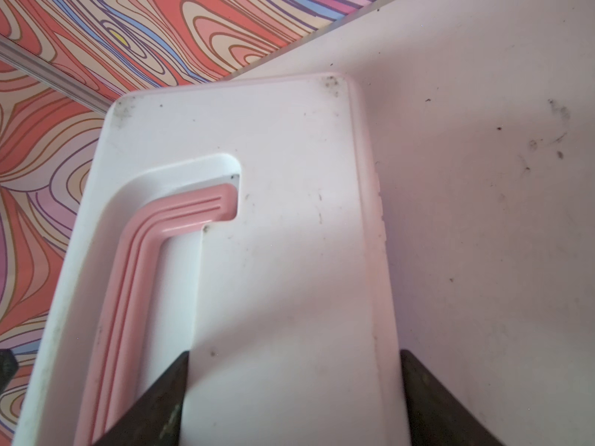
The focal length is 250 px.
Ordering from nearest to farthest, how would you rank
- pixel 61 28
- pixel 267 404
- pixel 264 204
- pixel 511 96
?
pixel 267 404
pixel 264 204
pixel 511 96
pixel 61 28

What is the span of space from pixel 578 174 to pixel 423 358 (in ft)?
0.459

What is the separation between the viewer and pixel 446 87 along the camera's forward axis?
0.210m

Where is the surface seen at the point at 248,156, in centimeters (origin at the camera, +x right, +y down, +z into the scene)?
(-2.2, -2.7, 11.0)

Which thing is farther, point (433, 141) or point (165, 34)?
point (165, 34)

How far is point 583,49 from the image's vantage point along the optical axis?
6.55 inches

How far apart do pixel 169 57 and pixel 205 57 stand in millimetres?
78

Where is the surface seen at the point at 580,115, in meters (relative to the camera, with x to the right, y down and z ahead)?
(0.174, -0.062, 0.159)

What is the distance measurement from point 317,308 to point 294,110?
8.1cm

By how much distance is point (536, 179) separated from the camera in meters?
0.162

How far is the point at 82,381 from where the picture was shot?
9.5cm

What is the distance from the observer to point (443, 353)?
16.4cm

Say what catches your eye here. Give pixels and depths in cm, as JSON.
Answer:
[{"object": "pink handle", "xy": [134, 270], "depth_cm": 10.7}]

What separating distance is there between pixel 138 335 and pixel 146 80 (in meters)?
0.619

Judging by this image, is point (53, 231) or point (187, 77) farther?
point (53, 231)

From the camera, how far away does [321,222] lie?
0.094m

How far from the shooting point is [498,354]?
0.150m

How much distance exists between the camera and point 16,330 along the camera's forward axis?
0.548 m
